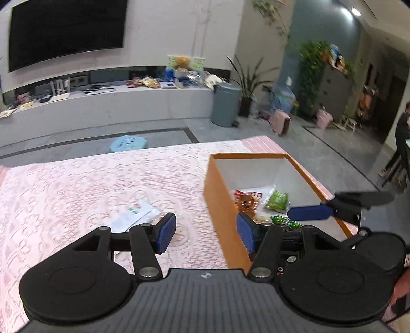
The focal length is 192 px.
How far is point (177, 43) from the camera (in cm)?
149.4
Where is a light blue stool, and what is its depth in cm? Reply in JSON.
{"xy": [128, 143], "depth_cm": 105.2}
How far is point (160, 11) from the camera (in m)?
1.209
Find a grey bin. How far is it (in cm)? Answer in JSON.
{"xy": [225, 105], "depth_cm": 163.7}
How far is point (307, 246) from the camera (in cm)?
7.4
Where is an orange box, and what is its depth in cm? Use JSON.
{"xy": [218, 205], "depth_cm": 36.1}
